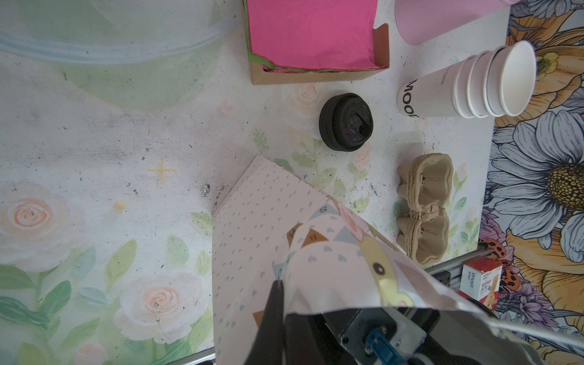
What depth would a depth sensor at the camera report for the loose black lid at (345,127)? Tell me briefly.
12.9 inches, roughly.
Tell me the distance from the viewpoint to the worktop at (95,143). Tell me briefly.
9.4 inches.
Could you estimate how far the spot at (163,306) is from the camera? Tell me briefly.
Around 11.5 inches.
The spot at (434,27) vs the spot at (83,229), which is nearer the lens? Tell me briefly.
I'd say the spot at (83,229).
